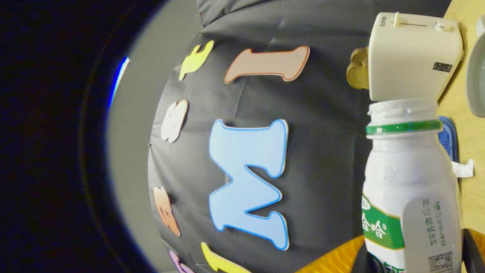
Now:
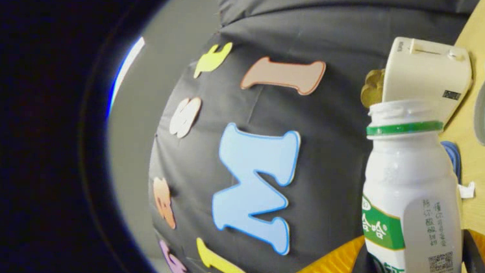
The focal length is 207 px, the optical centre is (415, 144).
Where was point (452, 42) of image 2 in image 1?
[440, 15]
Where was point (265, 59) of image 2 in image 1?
[247, 51]
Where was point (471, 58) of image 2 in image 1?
[461, 28]
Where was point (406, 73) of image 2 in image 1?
[391, 48]
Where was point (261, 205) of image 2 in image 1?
[256, 200]
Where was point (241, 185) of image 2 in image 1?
[234, 182]
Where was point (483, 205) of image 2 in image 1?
[483, 184]
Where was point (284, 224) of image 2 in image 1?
[280, 218]
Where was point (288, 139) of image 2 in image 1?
[275, 128]
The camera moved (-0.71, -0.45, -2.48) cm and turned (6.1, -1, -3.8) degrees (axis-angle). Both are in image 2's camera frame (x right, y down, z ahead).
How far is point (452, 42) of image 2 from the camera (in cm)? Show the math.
Same point in image 1: (440, 15)
Lens distortion: too large to triangulate
Depth ≈ 58.6 cm
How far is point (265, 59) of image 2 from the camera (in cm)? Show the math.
Same point in image 1: (247, 51)
Lens distortion: too large to triangulate
Depth ≈ 52.6 cm
